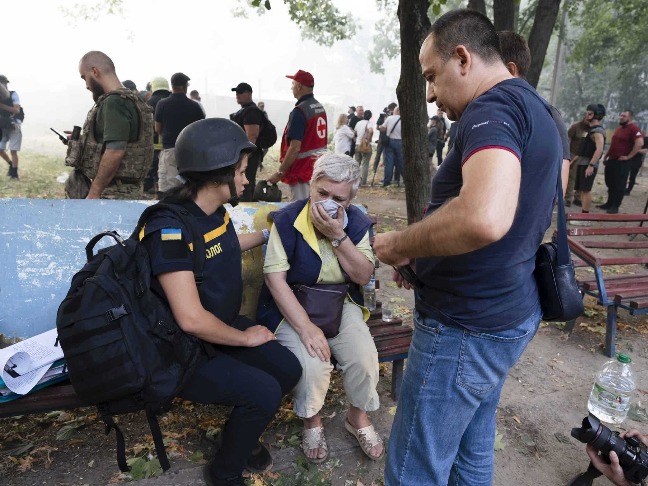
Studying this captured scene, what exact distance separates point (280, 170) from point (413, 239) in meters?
4.35

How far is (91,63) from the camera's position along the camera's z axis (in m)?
3.51

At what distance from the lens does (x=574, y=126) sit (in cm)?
900

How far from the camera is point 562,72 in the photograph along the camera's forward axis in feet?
131

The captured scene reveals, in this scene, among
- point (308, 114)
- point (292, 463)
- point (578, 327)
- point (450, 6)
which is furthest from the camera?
point (450, 6)

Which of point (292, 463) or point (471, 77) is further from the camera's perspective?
point (292, 463)

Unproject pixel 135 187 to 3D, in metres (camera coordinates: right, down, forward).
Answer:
(-1.58, -0.47, 3.88)

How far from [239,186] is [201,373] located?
91 centimetres

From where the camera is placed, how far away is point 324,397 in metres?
2.40

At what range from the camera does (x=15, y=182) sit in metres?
10.2

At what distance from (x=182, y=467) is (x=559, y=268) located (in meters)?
2.03

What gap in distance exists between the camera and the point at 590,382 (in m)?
3.46

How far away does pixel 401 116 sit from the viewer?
4.37 meters

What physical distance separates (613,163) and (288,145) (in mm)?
6720

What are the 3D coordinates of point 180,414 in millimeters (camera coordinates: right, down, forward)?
(-865, 1036, 2797)

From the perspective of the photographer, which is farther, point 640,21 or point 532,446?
point 640,21

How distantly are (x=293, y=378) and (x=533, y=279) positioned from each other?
1.29m

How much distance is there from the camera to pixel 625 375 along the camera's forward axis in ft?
10.7

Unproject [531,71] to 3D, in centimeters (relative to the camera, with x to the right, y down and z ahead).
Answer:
(333, -275, 740)

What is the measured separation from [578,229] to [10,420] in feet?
14.9

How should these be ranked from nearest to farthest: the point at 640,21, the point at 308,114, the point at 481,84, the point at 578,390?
the point at 481,84
the point at 578,390
the point at 308,114
the point at 640,21

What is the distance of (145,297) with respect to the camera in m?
1.90

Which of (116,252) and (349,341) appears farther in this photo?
(349,341)
